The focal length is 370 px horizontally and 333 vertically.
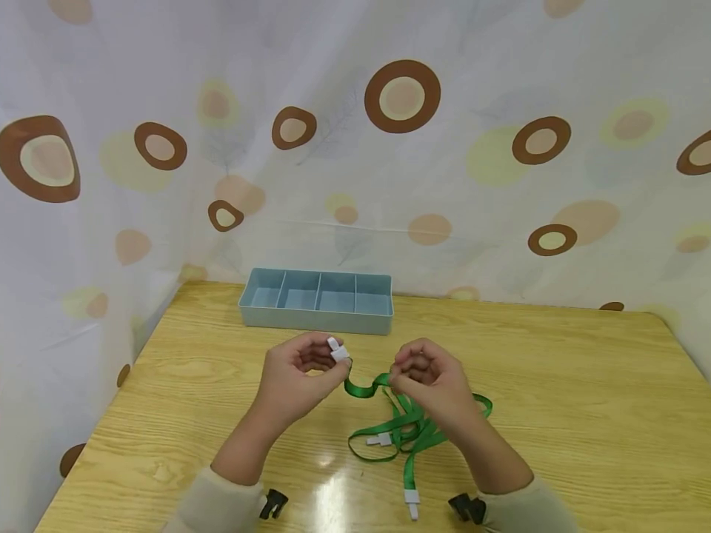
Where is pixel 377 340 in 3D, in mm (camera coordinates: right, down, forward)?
(41, 155, 702)

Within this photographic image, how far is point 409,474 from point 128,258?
1.871 ft

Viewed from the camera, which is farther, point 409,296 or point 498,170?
point 409,296

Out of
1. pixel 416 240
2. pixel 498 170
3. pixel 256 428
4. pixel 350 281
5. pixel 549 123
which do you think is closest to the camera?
pixel 256 428

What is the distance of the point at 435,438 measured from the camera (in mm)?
558

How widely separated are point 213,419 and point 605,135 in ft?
2.428

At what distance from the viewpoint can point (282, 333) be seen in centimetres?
69.7

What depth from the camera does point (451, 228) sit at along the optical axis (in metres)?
0.657

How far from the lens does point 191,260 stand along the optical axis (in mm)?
742

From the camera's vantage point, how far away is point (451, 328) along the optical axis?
72.8 cm

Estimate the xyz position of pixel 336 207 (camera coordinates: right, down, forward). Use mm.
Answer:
(-34, -114, 635)

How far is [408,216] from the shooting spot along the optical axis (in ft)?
2.116

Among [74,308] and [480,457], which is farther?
[74,308]

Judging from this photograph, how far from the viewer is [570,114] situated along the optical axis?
510 mm

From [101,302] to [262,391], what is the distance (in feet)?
0.908

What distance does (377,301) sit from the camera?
2.511 ft

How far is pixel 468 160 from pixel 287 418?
18.36 inches

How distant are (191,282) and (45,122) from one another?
49.1 centimetres

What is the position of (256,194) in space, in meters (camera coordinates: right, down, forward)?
(-0.171, -0.139, 0.623)

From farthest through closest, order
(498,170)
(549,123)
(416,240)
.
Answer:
(416,240)
(498,170)
(549,123)

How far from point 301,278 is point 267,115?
1.188 ft

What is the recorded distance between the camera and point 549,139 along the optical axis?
0.533 meters

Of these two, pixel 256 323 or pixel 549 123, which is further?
pixel 256 323
